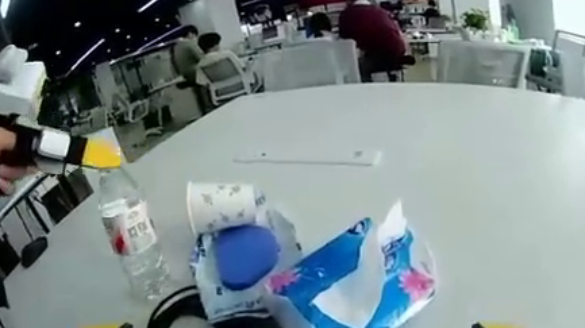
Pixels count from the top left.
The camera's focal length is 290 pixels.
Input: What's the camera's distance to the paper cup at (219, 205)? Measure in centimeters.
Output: 34.7 cm.
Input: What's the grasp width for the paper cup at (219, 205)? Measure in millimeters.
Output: 57 mm.
